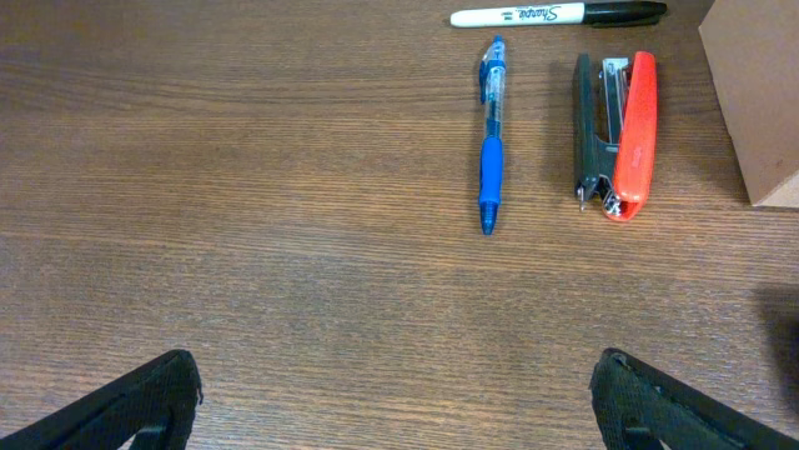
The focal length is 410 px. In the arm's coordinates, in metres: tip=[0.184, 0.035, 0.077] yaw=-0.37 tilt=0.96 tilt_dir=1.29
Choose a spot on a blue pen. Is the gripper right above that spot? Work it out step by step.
Blue pen: at (492, 66)
Where the gripper would land: (423, 404)
Error right in the picture ≈ 0.046 m
Error up in the picture ≈ 0.192 m
Picture right, in the arm's axes = (cos(yaw), sin(yaw)) = (cos(-0.37), sin(-0.37)) = (0.932, -0.362)
Picture up, in the arm's axes = (-sin(yaw), cos(yaw)) = (0.362, 0.932)
Move = error right × picture right + error up × picture up = 0.046 × (0.932, -0.362) + 0.192 × (0.362, 0.932) = (0.112, 0.162) m
Target = tip + move = (0.184, 0.035) + (0.112, 0.162) = (0.296, 0.197) m
Distance to move = √(0.112² + 0.162²) = 0.197 m
Lined up (within 0.02 m)? 0.197 ≥ 0.02, so no
